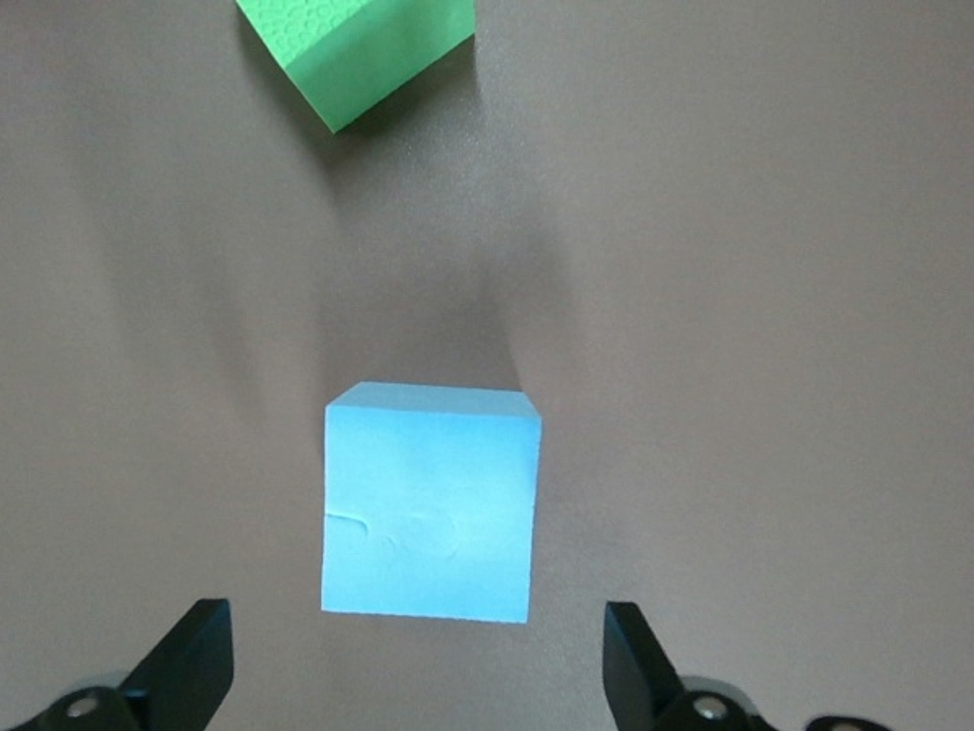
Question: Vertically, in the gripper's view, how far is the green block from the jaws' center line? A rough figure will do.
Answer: Up: 6 inches

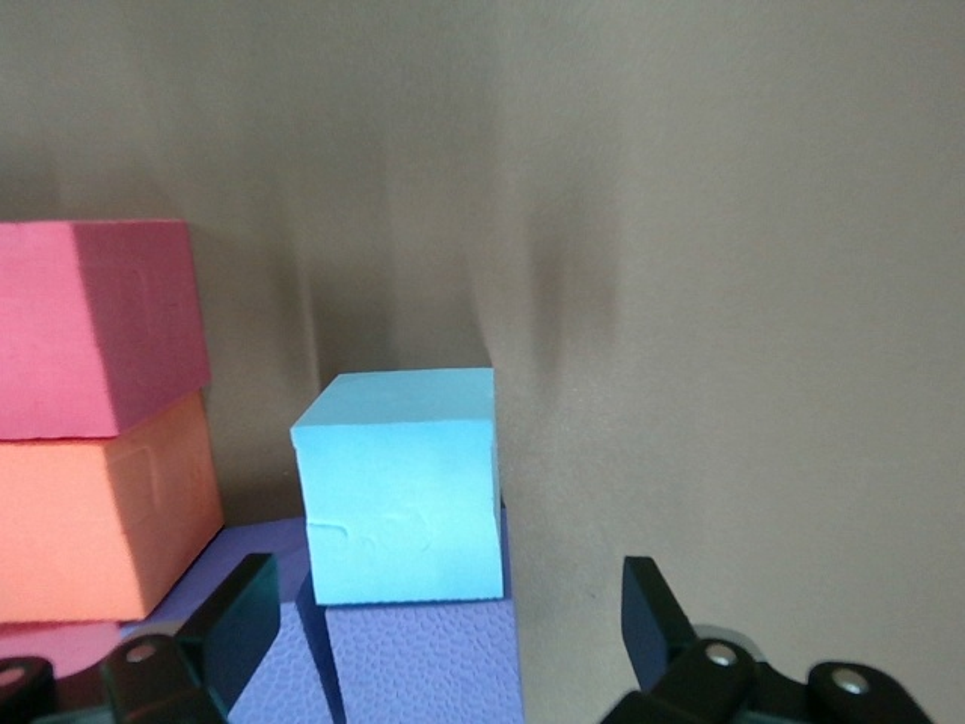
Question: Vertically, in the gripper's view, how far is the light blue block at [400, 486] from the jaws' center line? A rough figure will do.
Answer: Up: 1 inch

